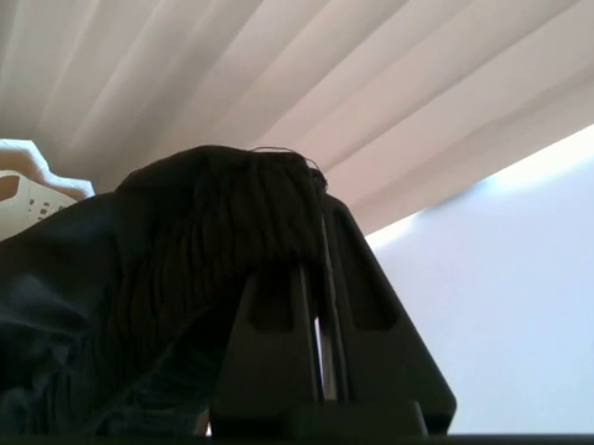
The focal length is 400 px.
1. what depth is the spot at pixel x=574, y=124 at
830 mm
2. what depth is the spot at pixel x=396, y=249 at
1093 mm
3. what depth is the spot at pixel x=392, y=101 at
873 mm
